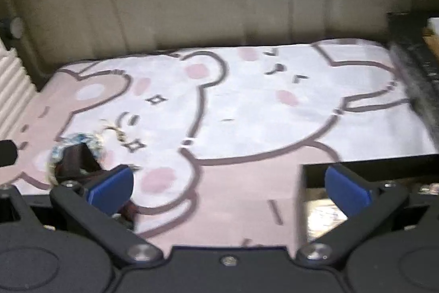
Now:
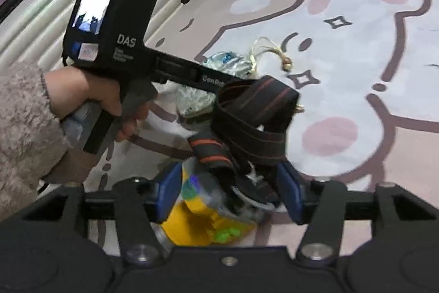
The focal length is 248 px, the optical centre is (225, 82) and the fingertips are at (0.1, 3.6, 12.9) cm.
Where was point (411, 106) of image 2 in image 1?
[211, 150]
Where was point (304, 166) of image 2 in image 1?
[144, 202]
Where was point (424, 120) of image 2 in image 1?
[221, 158]
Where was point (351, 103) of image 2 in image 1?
[168, 156]
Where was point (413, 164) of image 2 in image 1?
[217, 187]
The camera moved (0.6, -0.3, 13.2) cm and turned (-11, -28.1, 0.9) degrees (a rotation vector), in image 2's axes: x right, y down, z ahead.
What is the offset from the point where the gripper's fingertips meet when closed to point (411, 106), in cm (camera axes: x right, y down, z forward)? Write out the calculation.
In image 1: (211, 150)
Lens distortion: too large to triangulate
Estimated depth ≈ 19.2 cm
Right of the camera ≈ 18.2 cm
Down from the camera ≈ 2.4 cm
From the fingertips = (right, down, depth) - fingertips = (18.2, 2.4, 19.2) - (0.1, 3.6, 12.9) = (18.1, -1.2, 6.3) cm
Between the fingers? no
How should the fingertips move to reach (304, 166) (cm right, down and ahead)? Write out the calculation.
In image 1: (144, 202)
Lens distortion: too large to triangulate
Estimated depth ≈ 20.3 cm
Right of the camera ≈ 7.0 cm
Down from the camera ≈ 7.5 cm
From the fingertips = (right, down, depth) - fingertips = (7.0, 7.5, 20.3) - (0.1, 3.6, 12.9) = (6.9, 3.9, 7.4) cm
Between the fingers? no
